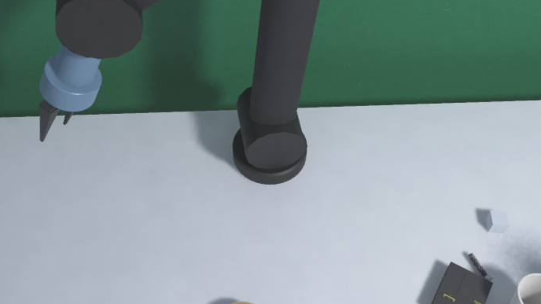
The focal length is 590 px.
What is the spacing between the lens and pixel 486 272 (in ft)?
3.233

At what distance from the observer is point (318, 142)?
1.155 m

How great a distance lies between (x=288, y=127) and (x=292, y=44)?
0.188 metres

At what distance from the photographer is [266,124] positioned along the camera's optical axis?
99.9 centimetres

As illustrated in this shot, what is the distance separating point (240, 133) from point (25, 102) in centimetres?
53.4

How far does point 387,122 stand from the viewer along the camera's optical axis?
46.71 inches

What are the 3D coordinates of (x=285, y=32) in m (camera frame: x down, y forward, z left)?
(-0.169, 0.833, -0.022)

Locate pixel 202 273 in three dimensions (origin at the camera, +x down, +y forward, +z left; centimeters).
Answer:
(20.2, 99.2, 11.3)

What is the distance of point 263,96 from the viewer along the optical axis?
95.1 cm

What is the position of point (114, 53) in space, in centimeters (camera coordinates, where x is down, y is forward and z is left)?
(-13.0, 78.0, 20.6)

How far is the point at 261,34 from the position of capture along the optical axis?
867 millimetres

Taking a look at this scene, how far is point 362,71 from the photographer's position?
130.1 centimetres

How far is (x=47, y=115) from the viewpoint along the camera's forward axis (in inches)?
34.73

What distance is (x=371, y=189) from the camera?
1093mm
